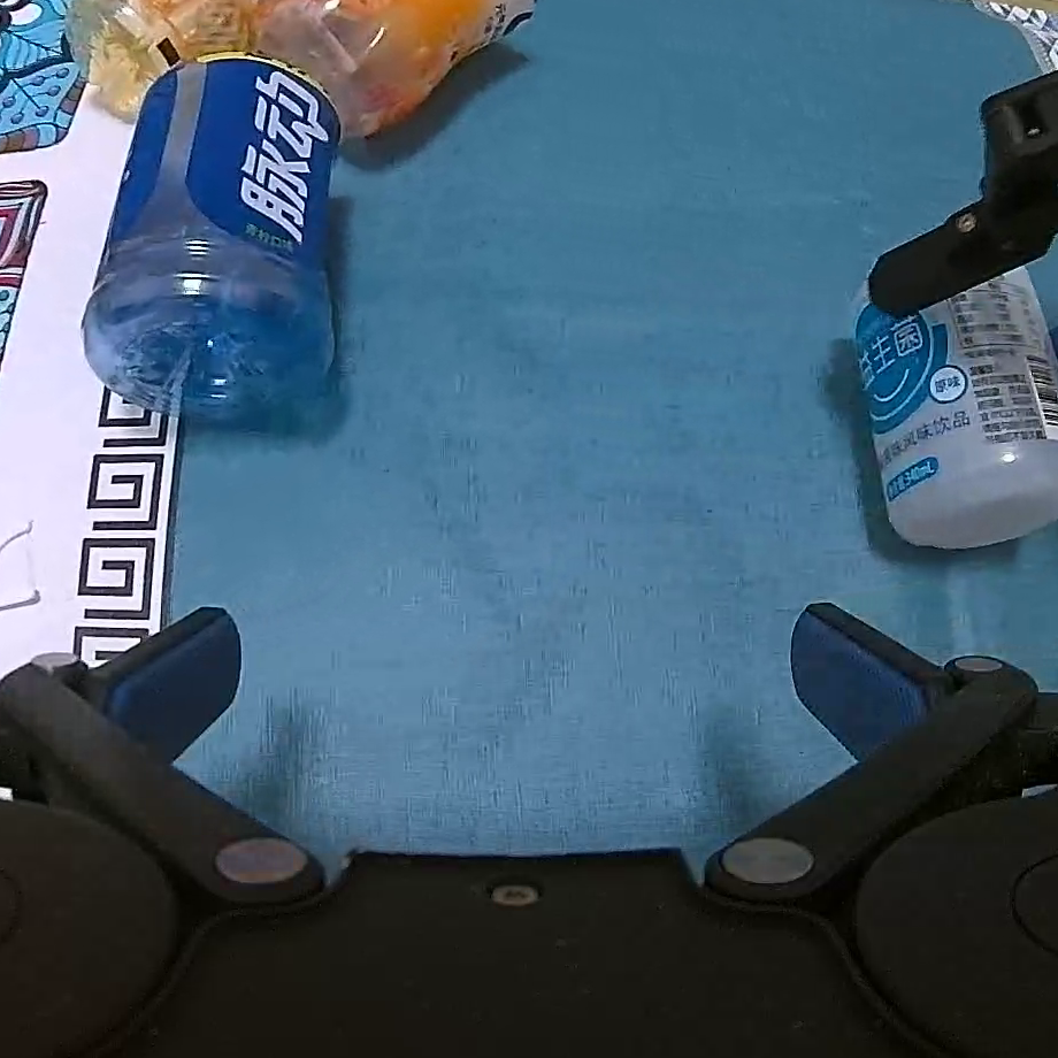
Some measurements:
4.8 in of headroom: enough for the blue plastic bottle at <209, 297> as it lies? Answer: Yes.
